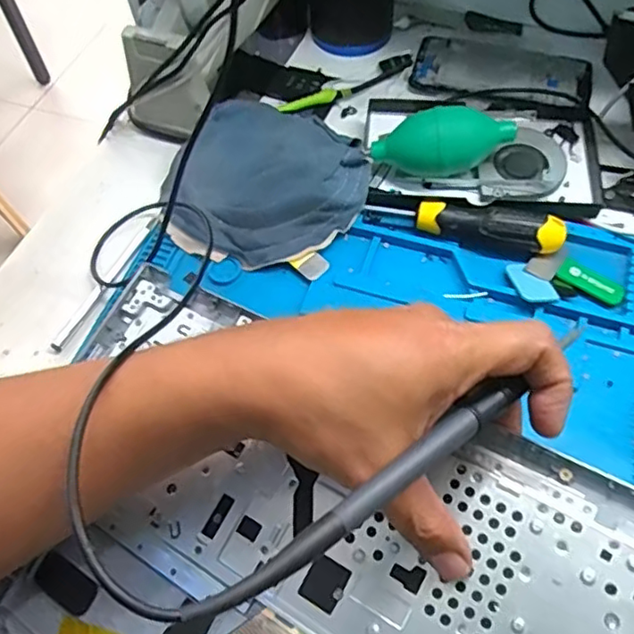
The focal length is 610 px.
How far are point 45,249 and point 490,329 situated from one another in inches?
14.22

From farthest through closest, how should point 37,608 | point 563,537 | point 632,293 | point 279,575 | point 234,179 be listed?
point 234,179 → point 632,293 → point 37,608 → point 563,537 → point 279,575

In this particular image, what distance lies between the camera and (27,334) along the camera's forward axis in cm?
45.1

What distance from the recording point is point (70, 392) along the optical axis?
27.1 centimetres

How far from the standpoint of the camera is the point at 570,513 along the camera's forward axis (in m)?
0.283

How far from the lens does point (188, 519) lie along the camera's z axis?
1.081ft

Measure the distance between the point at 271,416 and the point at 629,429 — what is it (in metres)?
0.251

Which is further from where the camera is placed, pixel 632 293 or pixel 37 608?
pixel 632 293

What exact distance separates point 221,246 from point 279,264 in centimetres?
4.5

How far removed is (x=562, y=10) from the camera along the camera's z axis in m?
0.574

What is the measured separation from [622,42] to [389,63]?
20.5 cm

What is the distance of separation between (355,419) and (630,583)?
14.3 centimetres

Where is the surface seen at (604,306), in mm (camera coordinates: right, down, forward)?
(199, -7, 421)

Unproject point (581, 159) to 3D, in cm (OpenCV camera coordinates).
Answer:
(21.3, -12.7, 48.8)

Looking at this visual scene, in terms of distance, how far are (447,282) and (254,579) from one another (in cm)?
28.6

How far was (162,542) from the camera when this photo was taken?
32.8 cm

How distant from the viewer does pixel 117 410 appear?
25.7 cm

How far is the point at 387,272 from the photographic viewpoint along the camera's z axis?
44.7cm

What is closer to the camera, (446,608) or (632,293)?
(446,608)

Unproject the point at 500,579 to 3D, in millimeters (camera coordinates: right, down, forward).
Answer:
(85, 122, 280)

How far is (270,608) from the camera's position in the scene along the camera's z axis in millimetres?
299

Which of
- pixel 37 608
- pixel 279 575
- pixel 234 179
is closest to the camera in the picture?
pixel 279 575

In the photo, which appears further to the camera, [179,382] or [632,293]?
[632,293]
